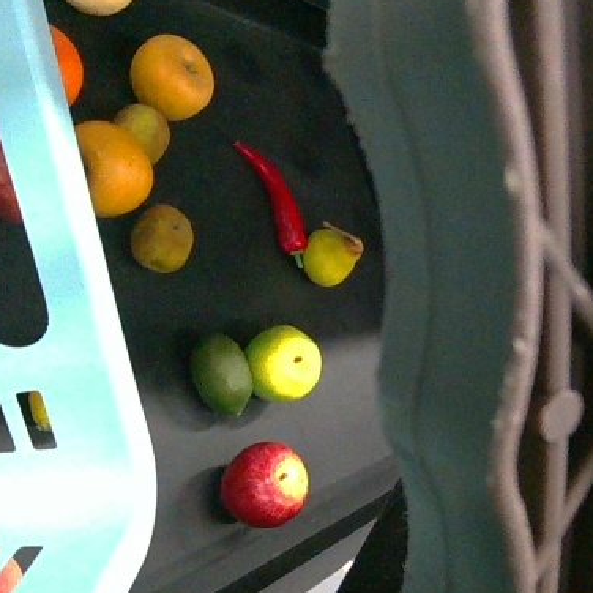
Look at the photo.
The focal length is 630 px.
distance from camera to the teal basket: 0.224 m
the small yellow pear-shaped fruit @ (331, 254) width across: 0.057 m
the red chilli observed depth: 0.730 m
